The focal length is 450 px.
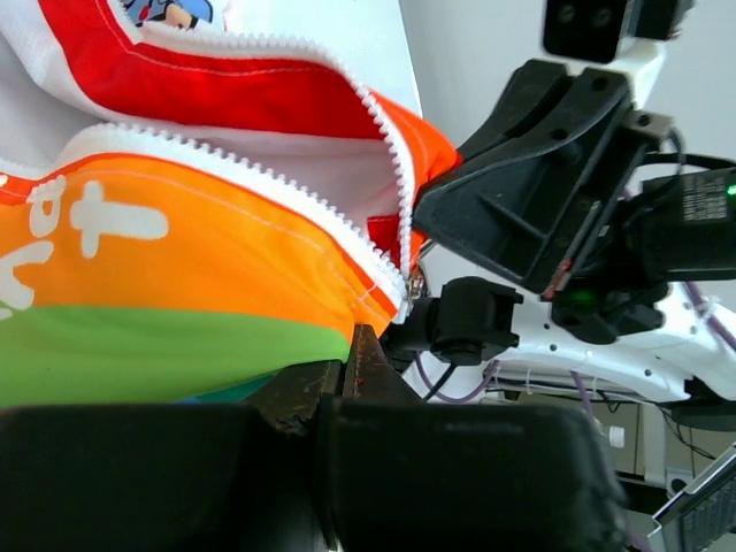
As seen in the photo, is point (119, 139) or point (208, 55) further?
point (208, 55)

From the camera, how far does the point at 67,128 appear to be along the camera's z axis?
255mm

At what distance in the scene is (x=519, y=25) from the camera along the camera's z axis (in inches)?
24.41

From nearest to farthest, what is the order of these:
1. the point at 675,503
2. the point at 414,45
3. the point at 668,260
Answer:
the point at 668,260
the point at 675,503
the point at 414,45

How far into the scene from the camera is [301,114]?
0.536 ft

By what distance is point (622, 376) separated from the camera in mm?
462

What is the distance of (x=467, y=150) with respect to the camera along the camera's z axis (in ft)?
0.623

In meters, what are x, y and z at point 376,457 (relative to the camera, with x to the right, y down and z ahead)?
(0.001, 0.013, 0.033)

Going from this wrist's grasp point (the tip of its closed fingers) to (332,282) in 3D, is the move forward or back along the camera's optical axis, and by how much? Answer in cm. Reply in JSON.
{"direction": "back", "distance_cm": 2.4}

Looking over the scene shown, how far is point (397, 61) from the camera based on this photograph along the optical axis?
0.612 meters

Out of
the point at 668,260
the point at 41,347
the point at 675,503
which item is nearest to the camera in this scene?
the point at 41,347

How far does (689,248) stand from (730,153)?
434mm

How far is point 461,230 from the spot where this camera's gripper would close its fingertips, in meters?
0.067

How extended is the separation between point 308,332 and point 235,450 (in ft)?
0.226

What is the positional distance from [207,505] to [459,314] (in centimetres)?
44.1

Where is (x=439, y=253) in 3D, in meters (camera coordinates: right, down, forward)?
(0.109, -0.040, 0.688)

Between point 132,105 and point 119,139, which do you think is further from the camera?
point 132,105

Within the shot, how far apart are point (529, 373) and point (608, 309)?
50.5cm

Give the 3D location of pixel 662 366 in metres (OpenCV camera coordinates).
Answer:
(0.296, 0.087, 0.450)

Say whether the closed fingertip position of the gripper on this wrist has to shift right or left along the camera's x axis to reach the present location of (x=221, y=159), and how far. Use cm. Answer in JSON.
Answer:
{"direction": "left", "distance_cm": 3.2}

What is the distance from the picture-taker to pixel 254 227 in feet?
0.380

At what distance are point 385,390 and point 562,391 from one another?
0.768 metres

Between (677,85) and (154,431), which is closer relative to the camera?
(154,431)

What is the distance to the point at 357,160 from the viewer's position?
16.6 cm

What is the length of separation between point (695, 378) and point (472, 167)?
0.413 metres

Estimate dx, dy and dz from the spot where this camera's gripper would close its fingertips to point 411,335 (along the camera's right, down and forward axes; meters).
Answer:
(0.055, 0.046, 0.362)

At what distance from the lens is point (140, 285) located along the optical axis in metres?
0.109
